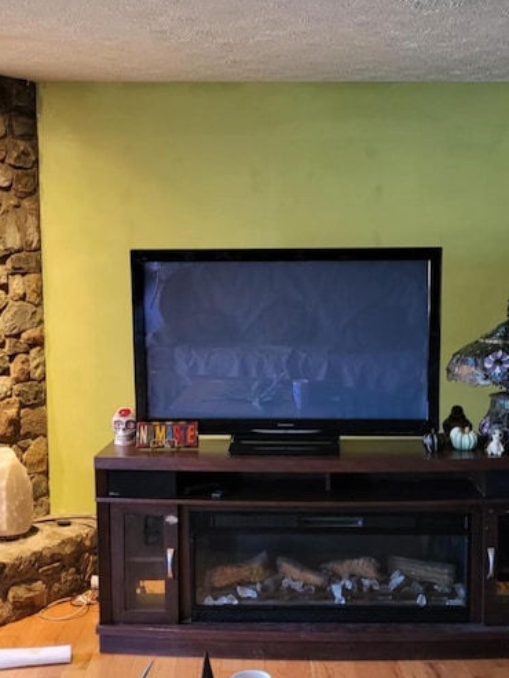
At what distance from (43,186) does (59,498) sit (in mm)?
1417

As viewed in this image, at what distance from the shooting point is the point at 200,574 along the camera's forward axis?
318 centimetres

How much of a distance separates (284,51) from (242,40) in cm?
22

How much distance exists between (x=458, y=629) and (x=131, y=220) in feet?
6.99

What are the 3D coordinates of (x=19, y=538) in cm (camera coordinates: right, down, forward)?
(-98, 83, 354)

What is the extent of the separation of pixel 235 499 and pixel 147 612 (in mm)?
547

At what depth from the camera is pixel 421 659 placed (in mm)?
3107

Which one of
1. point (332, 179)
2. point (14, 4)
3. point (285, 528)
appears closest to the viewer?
point (14, 4)

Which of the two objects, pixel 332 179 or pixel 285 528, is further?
pixel 332 179

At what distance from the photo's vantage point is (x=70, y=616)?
136 inches

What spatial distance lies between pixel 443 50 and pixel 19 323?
207 centimetres

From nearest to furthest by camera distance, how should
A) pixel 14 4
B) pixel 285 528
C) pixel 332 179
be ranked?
pixel 14 4 < pixel 285 528 < pixel 332 179

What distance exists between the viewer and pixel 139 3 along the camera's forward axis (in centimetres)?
250

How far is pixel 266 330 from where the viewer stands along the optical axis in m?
3.24

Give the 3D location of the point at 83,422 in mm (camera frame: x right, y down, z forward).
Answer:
(-774, 379, 3839)

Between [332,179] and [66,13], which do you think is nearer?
[66,13]

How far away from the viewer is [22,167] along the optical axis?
3653 millimetres

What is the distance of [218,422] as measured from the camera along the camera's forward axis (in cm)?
328

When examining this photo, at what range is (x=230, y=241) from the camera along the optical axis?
12.2 feet

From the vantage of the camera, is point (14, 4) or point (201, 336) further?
point (201, 336)

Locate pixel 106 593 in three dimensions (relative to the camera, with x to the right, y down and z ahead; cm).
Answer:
(-55, 94, 314)

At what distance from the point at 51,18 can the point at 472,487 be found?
2176 millimetres

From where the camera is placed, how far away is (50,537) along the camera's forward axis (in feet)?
11.7
